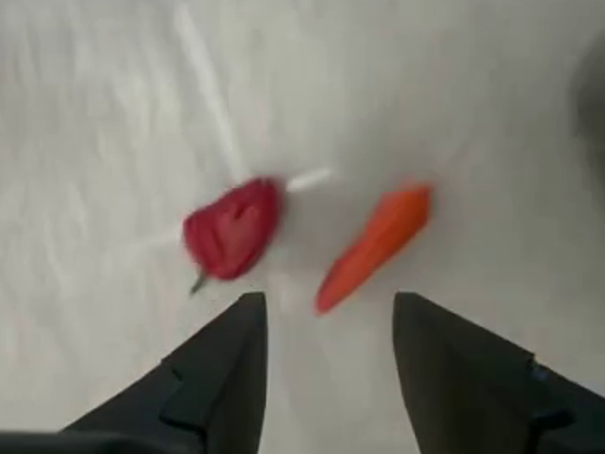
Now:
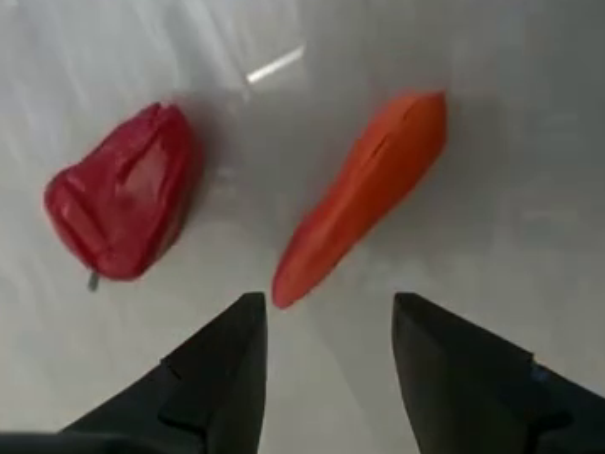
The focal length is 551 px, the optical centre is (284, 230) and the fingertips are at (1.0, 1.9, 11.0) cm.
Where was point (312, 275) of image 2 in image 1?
[345, 289]
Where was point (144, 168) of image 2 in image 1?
[251, 212]
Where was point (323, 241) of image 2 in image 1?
[353, 268]
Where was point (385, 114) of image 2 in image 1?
[395, 196]
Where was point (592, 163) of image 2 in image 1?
[517, 240]
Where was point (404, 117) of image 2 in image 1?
[406, 199]
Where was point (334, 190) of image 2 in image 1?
[361, 238]
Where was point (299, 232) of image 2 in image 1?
[336, 263]
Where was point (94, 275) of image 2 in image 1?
[202, 278]
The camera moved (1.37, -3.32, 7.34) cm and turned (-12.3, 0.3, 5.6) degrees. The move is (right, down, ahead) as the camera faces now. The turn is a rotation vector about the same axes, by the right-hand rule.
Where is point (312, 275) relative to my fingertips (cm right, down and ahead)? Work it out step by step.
Same point in image 1: (345, 289)
Lens distortion: small
Corrected for the turn = (345, 289) rotated by (12.3, -0.3, -5.6) degrees = (342, 164)
Parallax in y = 164 - 275 = -111 px
Pixels from centre = 164 - 230 = -66 px
Depth = (focal length * move down - pixels from centre * move ahead) / parallax = (551 * (-3.32) - (-66) * 7.34) / (-111) = (-1829.32 - (-484.44)) / (-111) = -1344.88 / (-111) = 12.1 cm
Right of the camera = (x - centre x) * depth / focal length = (312 - 284) * 12.1 / 551 = 0.6 cm
Down from the camera = (y - centre y) * depth / focal length = (275 - 230) * 12.1 / 551 = 1.0 cm
From the fingertips = (right, down, depth) - fingertips = (0.6, 1.0, 12.1) - (1.0, 1.9, 11.0) = (-0.4, -0.9, 1.1) cm
Between the fingers? maybe
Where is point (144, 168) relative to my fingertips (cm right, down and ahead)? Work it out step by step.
Same point in image 1: (251, 212)
Lens distortion: small
Corrected for the turn = (251, 212) rotated by (12.3, -0.3, -5.6) degrees = (239, 95)
Parallax in x = 239 - 144 = 95 px
Pixels from centre = 239 - 284 = -45 px
Depth = (focal length * move right - pixels from centre * move ahead) / parallax = (551 * 1.37 - (-45) * 7.34) / 95 = (754.87 - (-330.3)) / 95 = 1085.17 / 95 = 11.4 cm
Right of the camera = (x - centre x) * depth / focal length = (144 - 284) * 11.4 / 551 = -2.9 cm
Down from the camera = (y - centre y) * depth / focal length = (168 - 230) * 11.4 / 551 = -1.3 cm
From the fingertips = (right, down, depth) - fingertips = (-2.9, -1.3, 11.4) - (1.0, 1.9, 11.0) = (-3.9, -3.2, 0.4) cm
Between the fingers? no
